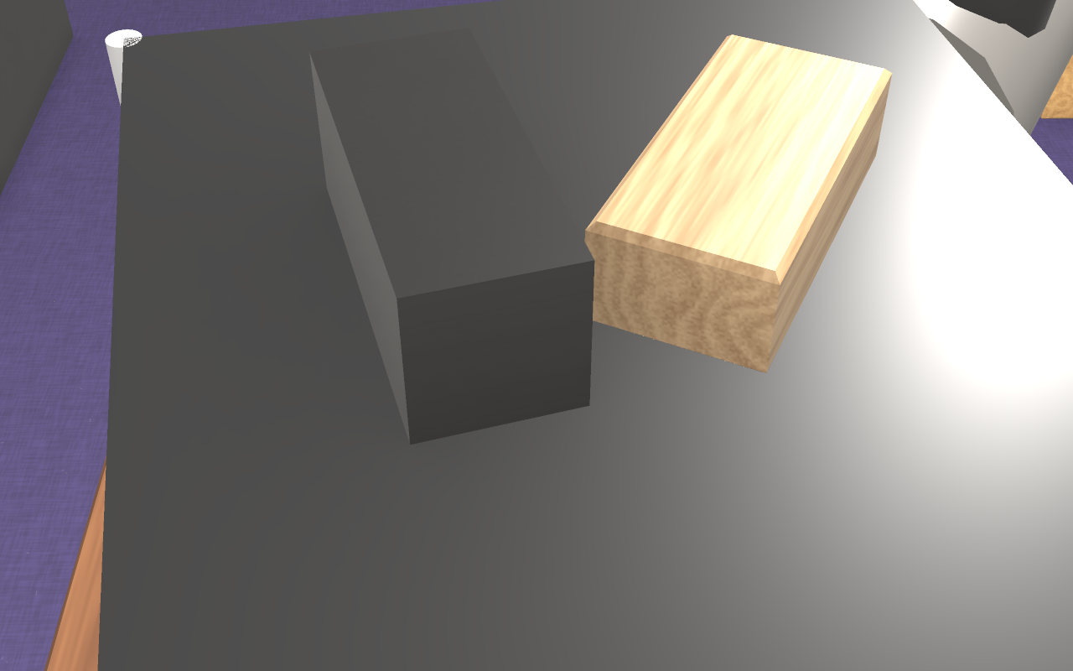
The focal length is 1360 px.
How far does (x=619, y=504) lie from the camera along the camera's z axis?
214mm

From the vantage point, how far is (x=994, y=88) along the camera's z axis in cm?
41.7

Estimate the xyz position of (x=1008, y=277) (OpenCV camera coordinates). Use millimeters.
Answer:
(89, -11, 256)

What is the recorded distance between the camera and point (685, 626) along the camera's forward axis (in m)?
0.197

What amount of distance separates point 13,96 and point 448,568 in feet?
6.396

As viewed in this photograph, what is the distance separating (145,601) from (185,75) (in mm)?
150

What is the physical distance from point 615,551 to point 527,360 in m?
0.034

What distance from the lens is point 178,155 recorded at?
0.287 m

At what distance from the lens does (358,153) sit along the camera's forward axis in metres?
0.232

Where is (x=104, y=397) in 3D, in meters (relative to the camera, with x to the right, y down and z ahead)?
(-0.513, 0.073, 1.609)

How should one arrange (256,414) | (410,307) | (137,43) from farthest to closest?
1. (137,43)
2. (256,414)
3. (410,307)

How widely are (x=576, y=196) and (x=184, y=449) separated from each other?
9.7 centimetres

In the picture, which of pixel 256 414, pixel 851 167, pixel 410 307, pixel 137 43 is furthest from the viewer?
pixel 137 43

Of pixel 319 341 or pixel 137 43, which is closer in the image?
pixel 319 341

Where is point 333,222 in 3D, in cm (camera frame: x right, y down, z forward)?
(-4.0, -2.2, 26.9)

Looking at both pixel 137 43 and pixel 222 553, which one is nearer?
pixel 222 553

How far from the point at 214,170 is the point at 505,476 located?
0.106 m

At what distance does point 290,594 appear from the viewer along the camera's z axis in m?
0.201

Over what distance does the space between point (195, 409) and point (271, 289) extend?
33 mm

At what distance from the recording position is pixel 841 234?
0.266 meters

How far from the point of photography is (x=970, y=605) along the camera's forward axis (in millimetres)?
199

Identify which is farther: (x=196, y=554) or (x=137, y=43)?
(x=137, y=43)

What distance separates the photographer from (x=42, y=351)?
5.480 ft
